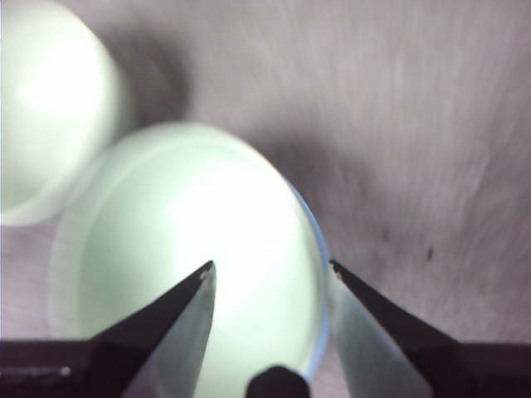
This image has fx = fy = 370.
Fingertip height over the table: 10.0 cm
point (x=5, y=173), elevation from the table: 4.1 cm
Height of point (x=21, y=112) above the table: 3.2 cm
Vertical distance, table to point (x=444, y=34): 0.0 cm
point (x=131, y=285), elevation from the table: 4.1 cm
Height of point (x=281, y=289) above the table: 3.0 cm
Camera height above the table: 22.1 cm
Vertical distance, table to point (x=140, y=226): 4.5 cm
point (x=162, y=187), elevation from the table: 4.7 cm
